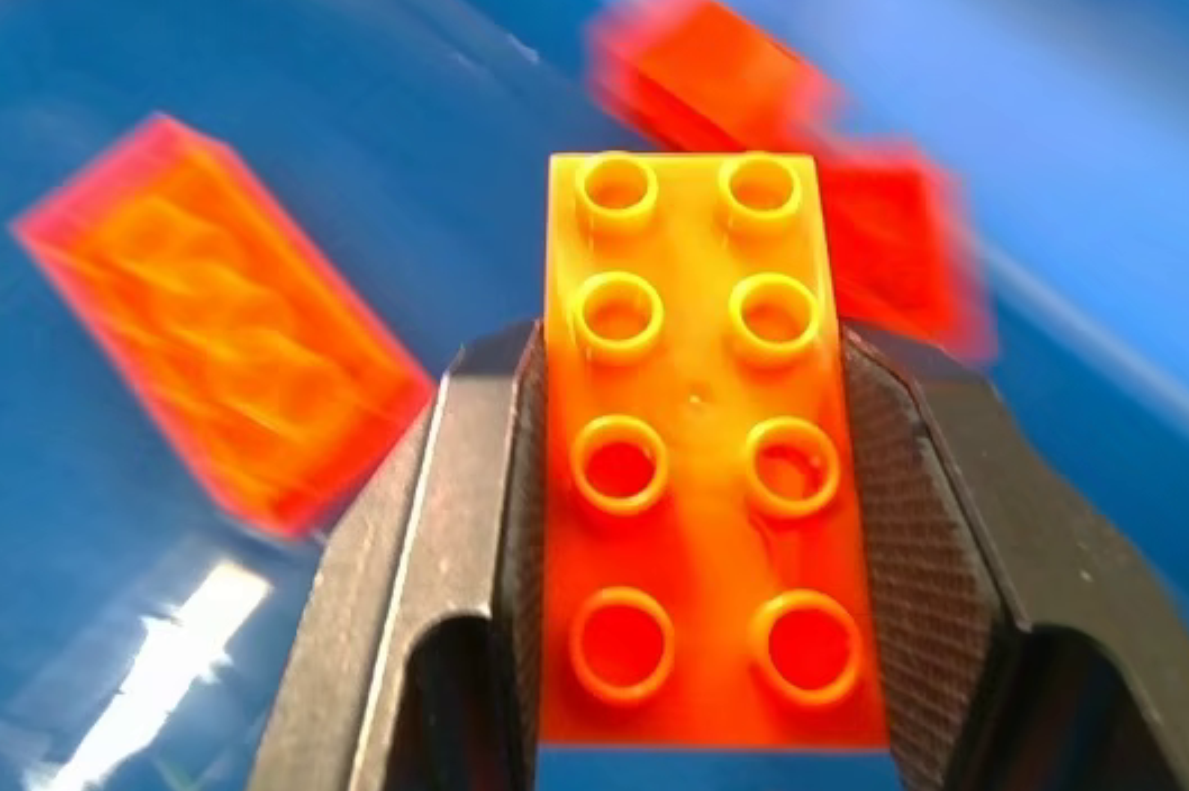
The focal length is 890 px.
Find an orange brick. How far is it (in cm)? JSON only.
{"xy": [709, 607], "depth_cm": 8.0}
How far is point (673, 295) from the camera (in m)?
0.10
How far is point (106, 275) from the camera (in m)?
0.16
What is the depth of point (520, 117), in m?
0.19
